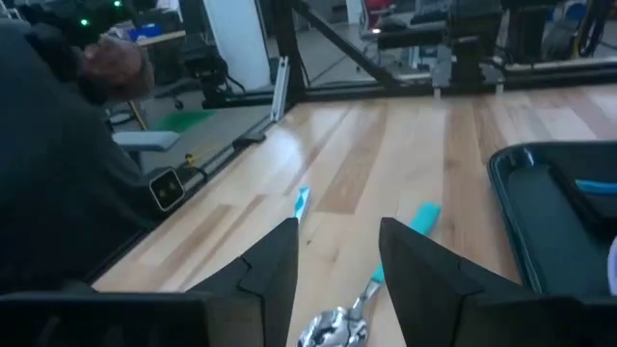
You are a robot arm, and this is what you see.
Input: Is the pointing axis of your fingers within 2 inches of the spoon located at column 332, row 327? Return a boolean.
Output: False
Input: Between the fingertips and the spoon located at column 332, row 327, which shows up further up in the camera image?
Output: The fingertips.
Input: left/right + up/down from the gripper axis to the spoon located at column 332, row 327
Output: Right: 5 millimeters, then down: 111 millimeters.
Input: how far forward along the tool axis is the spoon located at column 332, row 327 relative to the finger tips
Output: 63 millimeters.
